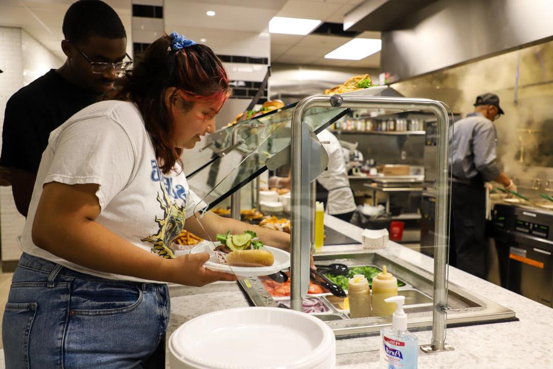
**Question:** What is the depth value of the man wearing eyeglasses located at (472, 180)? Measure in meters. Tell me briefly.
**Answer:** 4.04 m from the camera.

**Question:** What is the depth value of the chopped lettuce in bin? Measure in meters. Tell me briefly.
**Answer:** 2.14 m from the camera.

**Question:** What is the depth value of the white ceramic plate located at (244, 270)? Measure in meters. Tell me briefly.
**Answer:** 1.44 m from the camera.

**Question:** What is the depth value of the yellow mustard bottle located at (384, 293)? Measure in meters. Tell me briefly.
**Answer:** 1.56 m from the camera.

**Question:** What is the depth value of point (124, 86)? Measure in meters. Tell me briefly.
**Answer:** 1.50 m from the camera.

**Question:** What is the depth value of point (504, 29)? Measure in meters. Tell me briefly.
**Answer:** 3.23 m from the camera.

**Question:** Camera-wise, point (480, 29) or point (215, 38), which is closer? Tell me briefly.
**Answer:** Point (480, 29) is in front.

